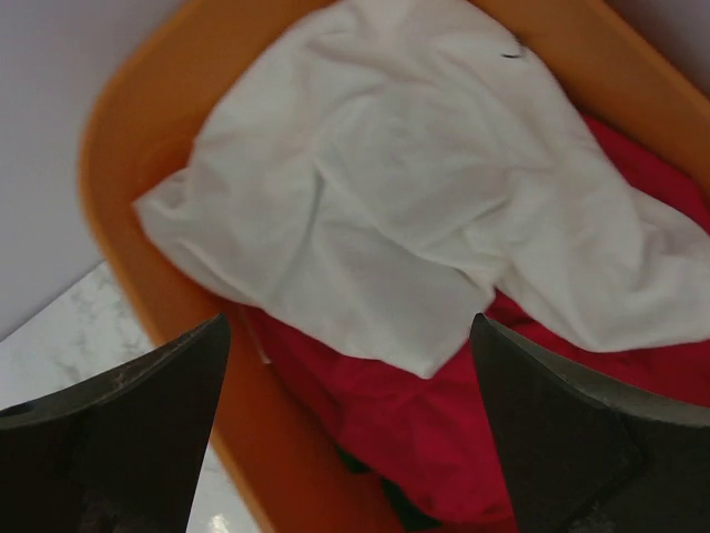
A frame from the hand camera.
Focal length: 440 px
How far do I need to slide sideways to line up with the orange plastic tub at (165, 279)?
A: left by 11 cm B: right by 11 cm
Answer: A: left by 11 cm
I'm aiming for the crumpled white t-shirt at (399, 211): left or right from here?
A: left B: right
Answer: B: right
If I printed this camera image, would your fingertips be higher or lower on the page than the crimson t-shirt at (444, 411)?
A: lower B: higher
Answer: B: higher
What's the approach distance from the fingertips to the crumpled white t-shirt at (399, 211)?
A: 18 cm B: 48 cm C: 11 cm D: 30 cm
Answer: C: 11 cm
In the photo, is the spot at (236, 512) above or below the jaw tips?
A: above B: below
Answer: B: below
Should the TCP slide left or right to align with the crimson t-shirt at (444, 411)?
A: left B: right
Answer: B: right
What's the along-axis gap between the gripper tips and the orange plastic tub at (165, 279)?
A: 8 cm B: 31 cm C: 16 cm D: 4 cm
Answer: A: 8 cm
